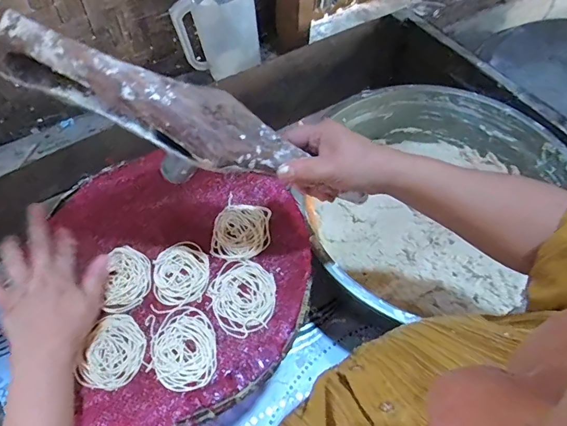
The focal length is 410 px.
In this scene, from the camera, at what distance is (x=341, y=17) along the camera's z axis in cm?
91.7

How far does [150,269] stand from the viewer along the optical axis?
1.538ft

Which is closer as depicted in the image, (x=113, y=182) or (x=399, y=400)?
(x=399, y=400)

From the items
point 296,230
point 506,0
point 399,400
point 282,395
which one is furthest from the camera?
point 506,0

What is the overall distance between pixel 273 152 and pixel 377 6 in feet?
2.431

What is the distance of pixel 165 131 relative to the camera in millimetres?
321

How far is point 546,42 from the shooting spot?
89.0 cm

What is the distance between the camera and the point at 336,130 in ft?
1.260

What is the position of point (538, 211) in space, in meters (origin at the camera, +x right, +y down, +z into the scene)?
(0.216, -0.001, 0.367)

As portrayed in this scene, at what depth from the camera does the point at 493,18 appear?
40.03 inches

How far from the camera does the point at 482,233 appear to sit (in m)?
0.399

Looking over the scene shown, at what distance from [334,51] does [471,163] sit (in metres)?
0.316

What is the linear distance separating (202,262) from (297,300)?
120 millimetres

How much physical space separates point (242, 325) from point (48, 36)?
0.324m

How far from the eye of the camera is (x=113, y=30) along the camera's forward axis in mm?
654

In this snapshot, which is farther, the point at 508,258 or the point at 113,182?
the point at 113,182

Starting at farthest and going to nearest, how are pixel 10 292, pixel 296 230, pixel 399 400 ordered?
pixel 296 230, pixel 10 292, pixel 399 400

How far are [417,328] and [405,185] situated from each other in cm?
13.9

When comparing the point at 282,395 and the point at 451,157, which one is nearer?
the point at 282,395

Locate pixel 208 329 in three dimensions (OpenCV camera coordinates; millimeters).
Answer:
(-83, 128, 439)

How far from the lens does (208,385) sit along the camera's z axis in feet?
1.345

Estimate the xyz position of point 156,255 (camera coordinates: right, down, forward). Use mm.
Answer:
(-156, 52, 483)

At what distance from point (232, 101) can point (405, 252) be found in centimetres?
41.0
